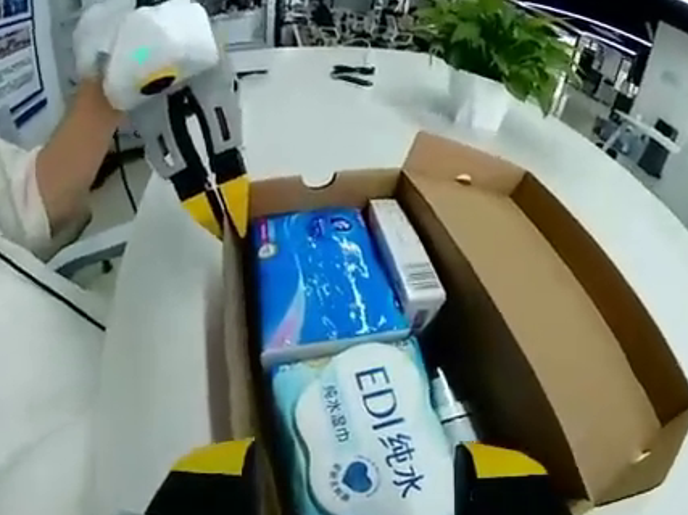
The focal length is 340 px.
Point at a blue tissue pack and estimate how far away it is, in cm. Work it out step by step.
Location: (327, 298)
Opposite edges: (258, 294), (382, 267)
Apparent span = √((382 − 258)² + (294 − 267)²) = 127 px
Physical span ≈ 9.2 cm
Depth = focal length × physical span / apparent span = 340 × 9.2 / 127 = 24.6 cm
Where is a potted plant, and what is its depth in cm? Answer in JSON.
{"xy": [506, 52], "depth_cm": 48.5}
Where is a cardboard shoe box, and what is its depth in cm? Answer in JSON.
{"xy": [561, 362], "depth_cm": 17.8}
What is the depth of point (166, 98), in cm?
18.6
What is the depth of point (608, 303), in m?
0.239
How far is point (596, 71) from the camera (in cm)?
347.2
